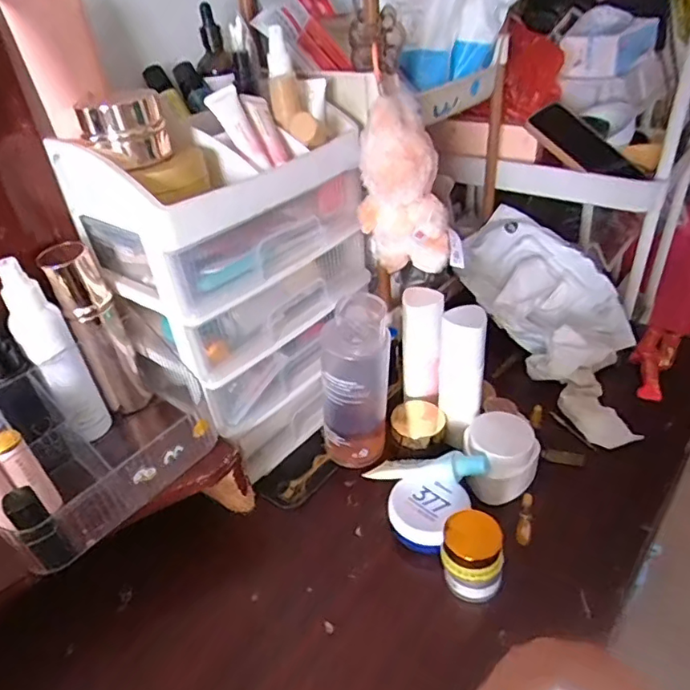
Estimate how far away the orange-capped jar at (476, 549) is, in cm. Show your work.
Edges: (473, 508), (474, 603)
Physical span ~ 7.5 cm
Apparent span = sqrt((474 - 473)**2 + (603 - 508)**2) = 95 px
Focal length ~ 550 px
Depth = focal length * physical span / apparent span = 550 * 7.5 / 95 = 43.4 cm
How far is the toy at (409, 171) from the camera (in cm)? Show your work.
Edges: (395, 91), (394, 272)
Physical span ~ 17.0 cm
Apparent span = sqrt((395 - 394)**2 + (272 - 91)**2) = 181 px
Depth = focal length * physical span / apparent span = 550 * 17.0 / 181 = 51.7 cm
